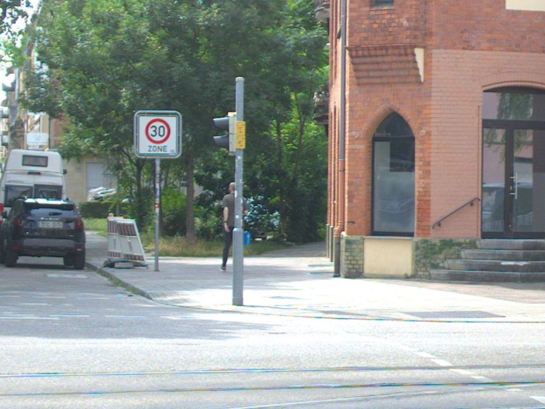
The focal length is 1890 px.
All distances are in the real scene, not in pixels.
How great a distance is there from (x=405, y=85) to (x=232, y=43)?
84.9 feet

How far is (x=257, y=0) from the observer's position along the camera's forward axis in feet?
182

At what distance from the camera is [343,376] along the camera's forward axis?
16176 millimetres

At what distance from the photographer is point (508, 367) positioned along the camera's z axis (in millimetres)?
17176

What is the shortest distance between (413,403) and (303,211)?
53868 mm

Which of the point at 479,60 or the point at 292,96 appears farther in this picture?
the point at 292,96

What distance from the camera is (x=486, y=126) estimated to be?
34594 mm

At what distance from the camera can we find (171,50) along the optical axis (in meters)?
55.2

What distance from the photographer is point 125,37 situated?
56383 millimetres

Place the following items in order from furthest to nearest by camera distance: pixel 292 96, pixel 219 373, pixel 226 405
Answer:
pixel 292 96 > pixel 219 373 > pixel 226 405

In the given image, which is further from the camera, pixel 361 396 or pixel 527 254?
pixel 527 254

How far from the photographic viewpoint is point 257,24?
54902mm

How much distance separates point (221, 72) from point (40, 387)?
136 ft

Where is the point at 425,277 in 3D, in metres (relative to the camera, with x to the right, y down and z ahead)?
(2.80, 1.32, 34.64)

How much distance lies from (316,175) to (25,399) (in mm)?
54589

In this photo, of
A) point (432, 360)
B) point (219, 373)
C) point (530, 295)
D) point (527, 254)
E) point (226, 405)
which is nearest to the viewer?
point (226, 405)

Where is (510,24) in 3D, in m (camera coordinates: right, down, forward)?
(4.39, -3.31, 34.80)

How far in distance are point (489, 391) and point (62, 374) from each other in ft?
11.8

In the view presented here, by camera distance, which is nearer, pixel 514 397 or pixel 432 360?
pixel 514 397

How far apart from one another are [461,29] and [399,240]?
4.05 m

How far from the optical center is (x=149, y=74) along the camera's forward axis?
60.4 meters

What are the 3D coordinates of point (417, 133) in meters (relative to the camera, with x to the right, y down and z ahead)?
(3.09, -1.50, 40.27)

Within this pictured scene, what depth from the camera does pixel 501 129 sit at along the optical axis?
132 ft
